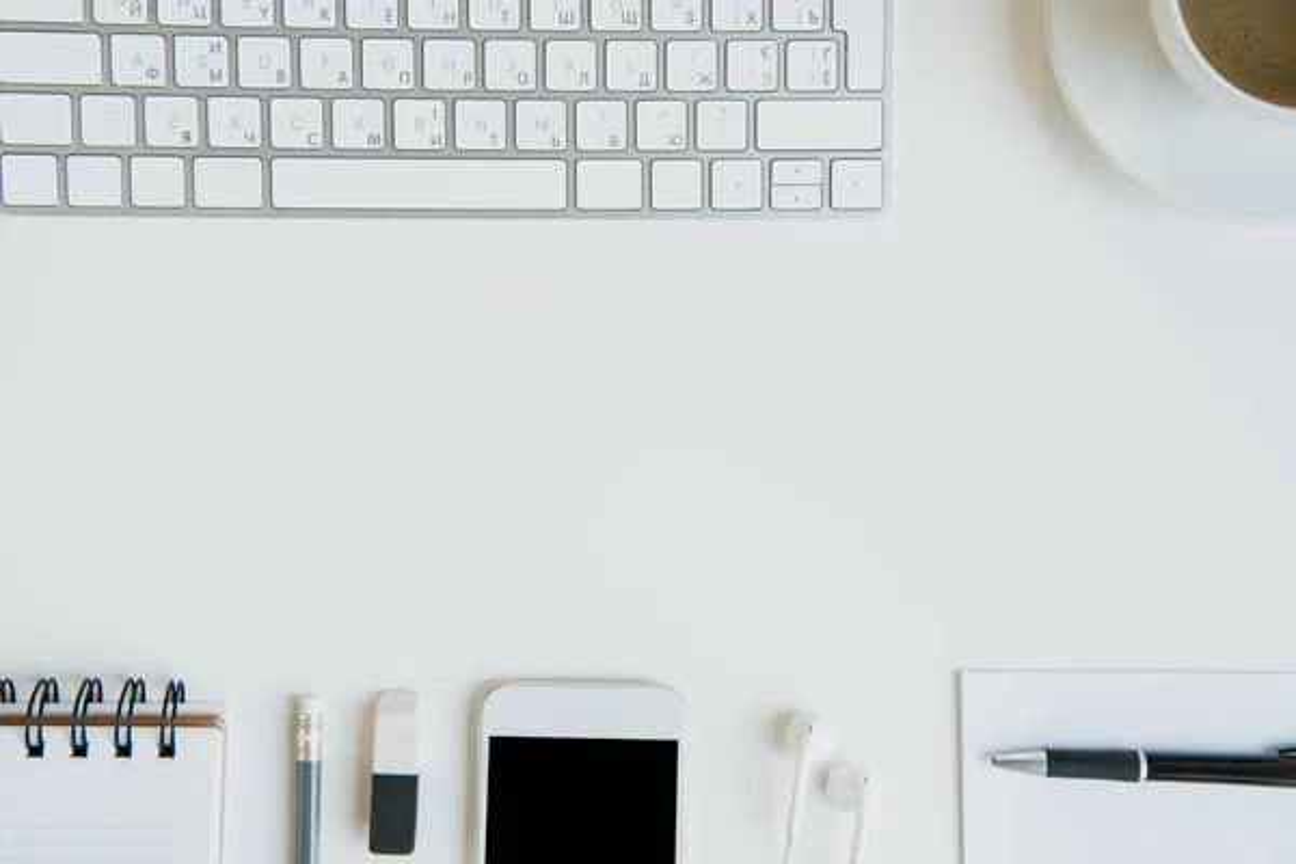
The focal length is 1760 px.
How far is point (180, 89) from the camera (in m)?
0.551
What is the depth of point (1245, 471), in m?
0.567
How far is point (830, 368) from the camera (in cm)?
56.5
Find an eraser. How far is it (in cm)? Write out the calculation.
Position in the image: (396, 774)
Edge pixels: (392, 854), (398, 690)
Apparent span = sqrt((398 - 392)^2 + (854 - 690)^2) = 164 px
Actual span: about 5.2 cm
Distance from the camera = focal length * actual span / apparent span = 1760 * 5.2 / 164 = 55.8 cm
